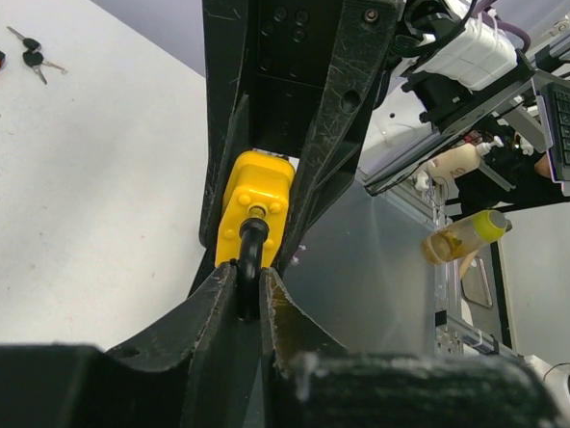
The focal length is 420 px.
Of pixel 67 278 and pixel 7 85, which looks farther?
pixel 7 85

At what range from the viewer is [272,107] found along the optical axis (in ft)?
0.73

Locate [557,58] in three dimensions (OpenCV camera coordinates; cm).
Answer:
(41.5, -23.6, 65.8)

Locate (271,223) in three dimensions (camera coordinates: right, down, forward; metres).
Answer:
(-0.006, 0.004, 0.172)

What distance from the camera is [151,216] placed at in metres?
0.61

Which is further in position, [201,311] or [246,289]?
[246,289]

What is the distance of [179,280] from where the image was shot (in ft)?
1.94

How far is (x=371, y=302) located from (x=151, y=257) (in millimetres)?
427

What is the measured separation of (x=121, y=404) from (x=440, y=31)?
34.7cm

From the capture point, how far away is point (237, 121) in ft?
0.64

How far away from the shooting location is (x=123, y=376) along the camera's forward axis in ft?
0.13

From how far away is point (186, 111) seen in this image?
0.75 m

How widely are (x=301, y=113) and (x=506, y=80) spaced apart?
0.37 m

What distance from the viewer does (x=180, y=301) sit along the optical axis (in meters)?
0.58

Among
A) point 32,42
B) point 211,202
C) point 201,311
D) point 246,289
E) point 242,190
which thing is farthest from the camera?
point 32,42

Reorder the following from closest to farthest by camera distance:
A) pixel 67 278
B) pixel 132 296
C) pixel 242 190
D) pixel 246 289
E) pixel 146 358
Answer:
pixel 146 358
pixel 246 289
pixel 242 190
pixel 67 278
pixel 132 296

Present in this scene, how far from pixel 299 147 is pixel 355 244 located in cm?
63.2

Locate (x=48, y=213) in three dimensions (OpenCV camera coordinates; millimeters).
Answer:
(-309, -1, 526)

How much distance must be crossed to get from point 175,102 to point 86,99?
157 millimetres

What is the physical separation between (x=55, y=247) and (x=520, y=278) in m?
2.77

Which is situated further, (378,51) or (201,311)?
(378,51)

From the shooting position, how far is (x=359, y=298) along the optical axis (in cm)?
78.4

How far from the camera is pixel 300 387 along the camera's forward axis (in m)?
0.03
